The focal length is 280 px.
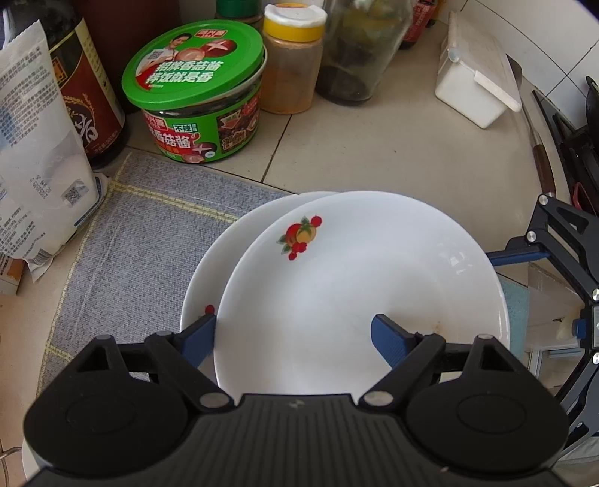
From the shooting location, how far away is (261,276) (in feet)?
0.470

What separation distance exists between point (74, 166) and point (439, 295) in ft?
0.865

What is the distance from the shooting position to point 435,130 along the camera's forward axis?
0.876ft

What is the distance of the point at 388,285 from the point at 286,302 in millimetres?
63

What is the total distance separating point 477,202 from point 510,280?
89 millimetres

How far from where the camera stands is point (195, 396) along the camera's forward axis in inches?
2.36

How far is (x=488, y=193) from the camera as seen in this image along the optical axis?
0.254 metres

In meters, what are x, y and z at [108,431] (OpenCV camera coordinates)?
(-0.041, 0.039, 0.040)

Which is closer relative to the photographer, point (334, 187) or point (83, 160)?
point (83, 160)

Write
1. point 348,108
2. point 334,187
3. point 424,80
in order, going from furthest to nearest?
1. point 424,80
2. point 348,108
3. point 334,187

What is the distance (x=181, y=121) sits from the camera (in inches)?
6.23

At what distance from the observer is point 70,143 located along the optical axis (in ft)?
0.426

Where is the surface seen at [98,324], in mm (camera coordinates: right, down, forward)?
(-145, 54, 162)

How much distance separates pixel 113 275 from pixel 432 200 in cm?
27.8

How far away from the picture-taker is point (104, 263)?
0.576 ft

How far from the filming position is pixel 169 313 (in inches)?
6.86

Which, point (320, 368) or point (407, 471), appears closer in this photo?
point (407, 471)

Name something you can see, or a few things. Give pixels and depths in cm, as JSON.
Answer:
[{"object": "cloth", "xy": [142, 232], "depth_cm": 18.7}]
